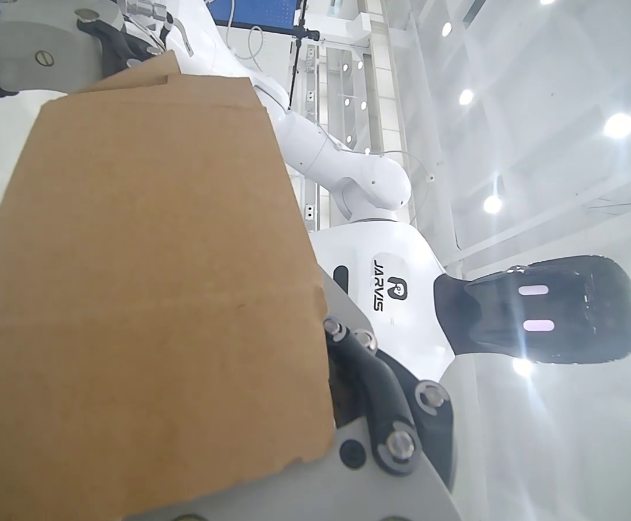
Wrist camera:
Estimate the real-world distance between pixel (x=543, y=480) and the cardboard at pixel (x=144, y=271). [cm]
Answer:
I'd say 532.4 centimetres.
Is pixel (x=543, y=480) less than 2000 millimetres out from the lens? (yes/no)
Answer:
no
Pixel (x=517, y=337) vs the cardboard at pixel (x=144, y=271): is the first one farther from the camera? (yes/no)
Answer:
yes
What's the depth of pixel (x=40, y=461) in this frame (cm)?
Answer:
Roughly 3.8 centimetres from the viewpoint.
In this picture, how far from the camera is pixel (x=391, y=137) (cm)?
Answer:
Close to 569.2 centimetres.
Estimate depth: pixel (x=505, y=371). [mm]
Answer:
3974 millimetres or so.
